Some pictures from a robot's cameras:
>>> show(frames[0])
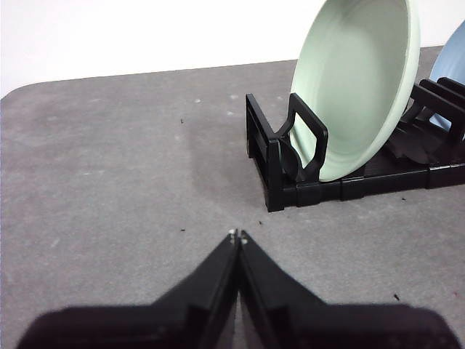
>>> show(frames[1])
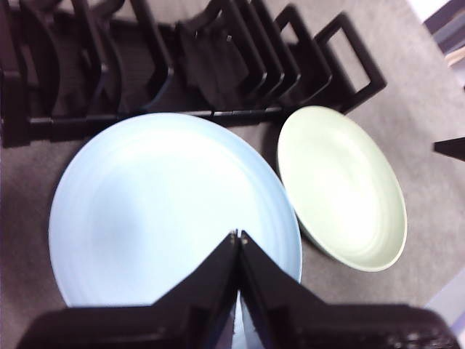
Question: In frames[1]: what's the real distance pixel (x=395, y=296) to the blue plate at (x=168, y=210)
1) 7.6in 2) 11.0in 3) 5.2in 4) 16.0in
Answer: 2)

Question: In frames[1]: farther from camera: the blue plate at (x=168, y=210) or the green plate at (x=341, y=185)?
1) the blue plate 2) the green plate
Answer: 2)

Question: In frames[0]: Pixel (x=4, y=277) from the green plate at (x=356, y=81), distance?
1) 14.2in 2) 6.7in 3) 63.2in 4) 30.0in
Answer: 1)

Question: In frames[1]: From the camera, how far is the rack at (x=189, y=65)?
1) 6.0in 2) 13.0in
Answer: 2)

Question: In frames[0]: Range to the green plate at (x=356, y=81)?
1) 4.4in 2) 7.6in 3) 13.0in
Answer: 3)

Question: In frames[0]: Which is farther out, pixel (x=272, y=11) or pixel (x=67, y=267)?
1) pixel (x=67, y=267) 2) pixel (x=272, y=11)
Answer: 2)

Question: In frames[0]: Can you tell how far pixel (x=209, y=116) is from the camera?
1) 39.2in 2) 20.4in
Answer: 2)

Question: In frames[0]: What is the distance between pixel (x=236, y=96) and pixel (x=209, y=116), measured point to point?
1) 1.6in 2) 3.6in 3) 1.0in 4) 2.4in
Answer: 2)

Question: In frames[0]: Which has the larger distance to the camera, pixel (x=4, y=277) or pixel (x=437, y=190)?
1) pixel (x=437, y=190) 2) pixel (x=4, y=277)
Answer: 1)

